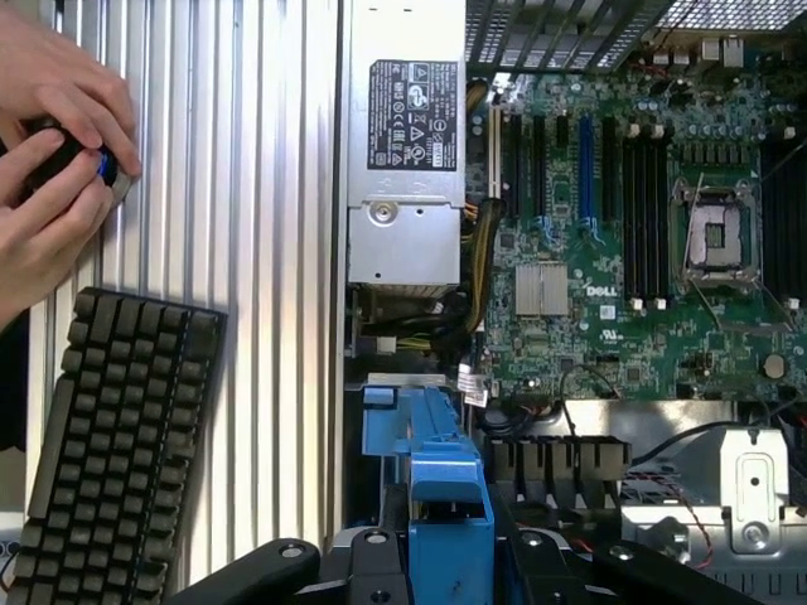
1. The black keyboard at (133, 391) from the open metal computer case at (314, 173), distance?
about 23.9 centimeters
